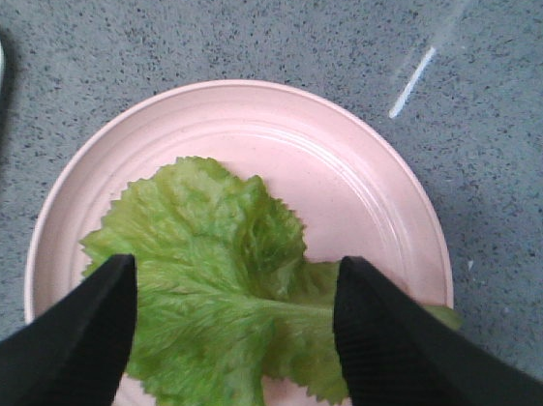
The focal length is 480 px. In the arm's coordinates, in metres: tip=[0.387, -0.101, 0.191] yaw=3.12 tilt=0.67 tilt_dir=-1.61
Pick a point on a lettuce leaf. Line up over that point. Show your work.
Lettuce leaf: at (236, 306)
Going straight down, the gripper lands at: (229, 305)
Gap right in the image ≈ 0.003 m
Gap up in the image ≈ 0.000 m
Image right, in the arm's axes = (cos(yaw), sin(yaw)) = (cos(3.12), sin(3.12)) = (-1.000, 0.022)
Image up, in the arm's axes = (-sin(yaw), cos(yaw)) = (-0.022, -1.000)
Move = gap right · image right + gap up · image up = 0.003 · (-1.000, 0.022) + 0.000 · (-0.022, -1.000) = (-0.003, 0.000) m
Target = tip + move = (0.387, -0.101) + (-0.003, 0.000) = (0.384, -0.101) m
Length of the move = √((-0.003)² + 0.000²) = 0.003 m
Already lined up (within 0.02 m)? 0.003 < 0.02, so yes
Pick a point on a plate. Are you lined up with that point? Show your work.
Plate: at (361, 203)
Going straight down, the gripper lands at: (229, 305)
Gap right in the image ≈ 0.069 m
Gap up in the image ≈ 0.054 m
Image right, in the arm's axes = (cos(yaw), sin(yaw)) = (cos(3.12), sin(3.12)) = (-1.000, 0.022)
Image up, in the arm's axes = (-sin(yaw), cos(yaw)) = (-0.022, -1.000)
Move = gap right · image right + gap up · image up = 0.069 · (-1.000, 0.022) + 0.054 · (-0.022, -1.000) = (-0.070, -0.052) m
Target = tip + move = (0.387, -0.101) + (-0.070, -0.052) = (0.317, -0.153) m
Length of the move = √((-0.070)² + (-0.052)²) = 0.087 m
Lined up (within 0.02 m)? 0.087 ≥ 0.02, so no
